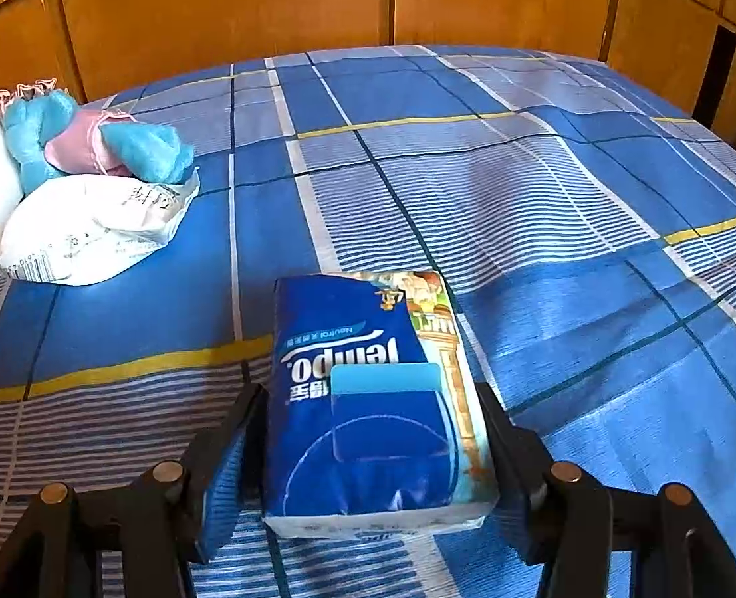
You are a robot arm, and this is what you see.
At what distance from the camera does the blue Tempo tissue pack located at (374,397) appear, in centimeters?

~9.3 cm

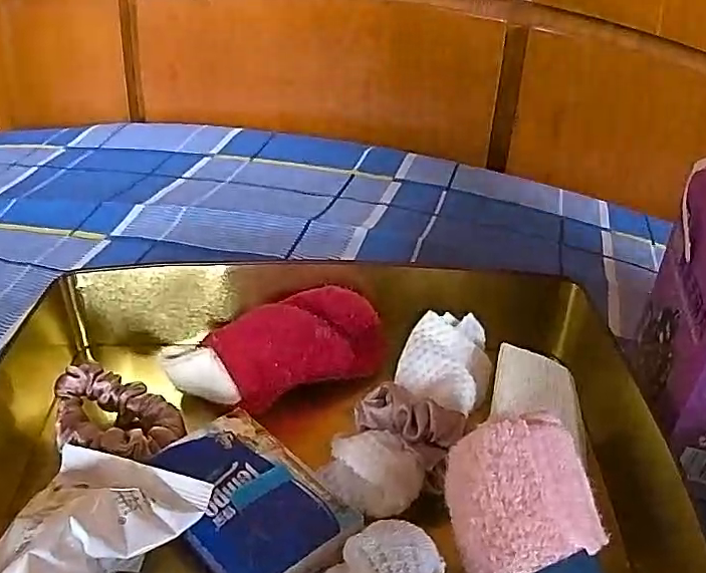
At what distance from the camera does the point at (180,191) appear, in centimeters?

~48.7 cm

